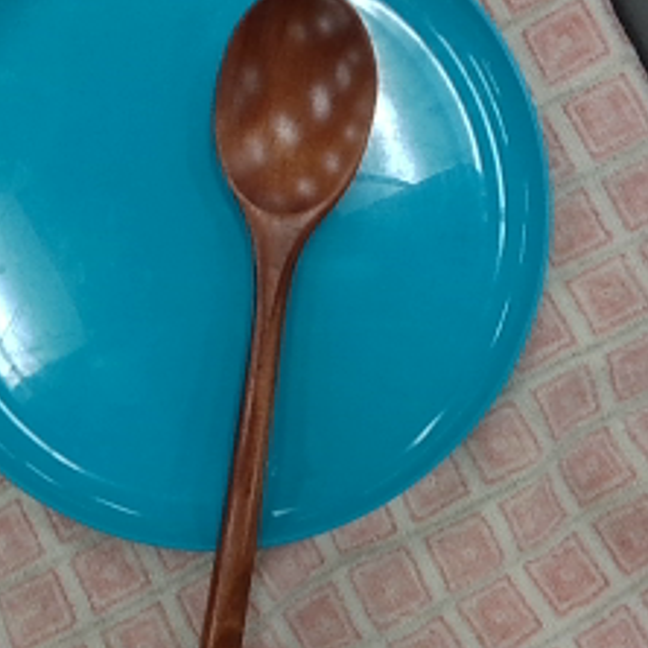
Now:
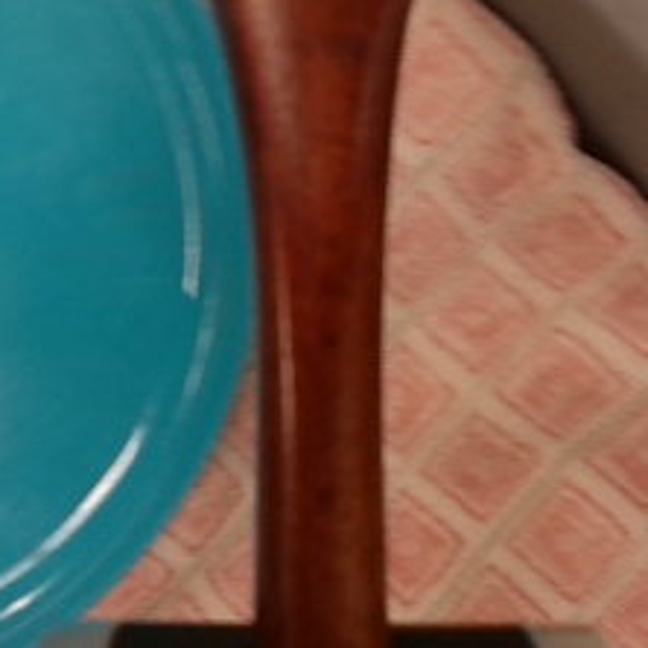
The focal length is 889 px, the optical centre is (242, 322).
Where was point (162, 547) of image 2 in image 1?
[393, 505]
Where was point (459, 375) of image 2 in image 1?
[640, 461]
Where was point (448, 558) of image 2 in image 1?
[590, 585]
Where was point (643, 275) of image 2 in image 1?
out of view
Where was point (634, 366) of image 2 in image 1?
out of view
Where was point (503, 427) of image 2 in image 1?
out of view
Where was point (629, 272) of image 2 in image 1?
out of view
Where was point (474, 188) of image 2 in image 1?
out of view
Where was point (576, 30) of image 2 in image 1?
out of view
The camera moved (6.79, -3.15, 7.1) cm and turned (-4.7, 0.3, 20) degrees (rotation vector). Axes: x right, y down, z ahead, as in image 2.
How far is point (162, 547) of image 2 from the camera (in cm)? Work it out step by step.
Same point in image 1: (393, 505)
Lens distortion: small
Corrected for the turn = (393, 505) rotated by (4.7, -0.3, -20) degrees = (427, 371)
Shift in x = 427 - 162 = 265 px
Pixels from centre = 427 - 242 = 185 px
Depth = (focal length × move right - pixels from centre × move ahead) / shift = (889 × 6.79 - 185 × 7.1) / 265 = (6036.31 - 1313.5) / 265 = 4722.81 / 265 = 17.8 cm
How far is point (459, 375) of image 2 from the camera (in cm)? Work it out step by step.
Same point in image 1: (640, 461)
Lens distortion: small
Corrected for the turn = (640, 461) rotated by (4.7, -0.3, -20) degrees = (644, 246)
Shift in x = 644 - 459 = 185 px
Pixels from centre = 644 - 242 = 402 px
Depth = (focal length × move right - pixels from centre × move ahead) / shift = (889 × 6.79 - 402 × 7.1) / 185 = (6036.31 - 2854.2) / 185 = 3182.11 / 185 = 17.2 cm
